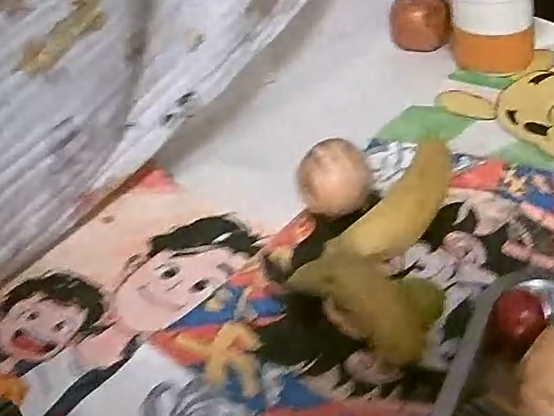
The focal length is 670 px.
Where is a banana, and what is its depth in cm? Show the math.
Location: (373, 303)
Endpoints: (348, 325), (386, 276)
Size in pixels = √((386 − 348)² + (325 − 276)²) = 62 px
Real size ≈ 3.5 cm
Depth = focal length × real size / size in pixels = 670 × 3.5 / 62 = 37.8 cm
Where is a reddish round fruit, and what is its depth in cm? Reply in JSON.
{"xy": [517, 315], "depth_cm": 34.1}
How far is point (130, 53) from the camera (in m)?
0.453
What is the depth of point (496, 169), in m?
0.465
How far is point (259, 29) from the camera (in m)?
0.522
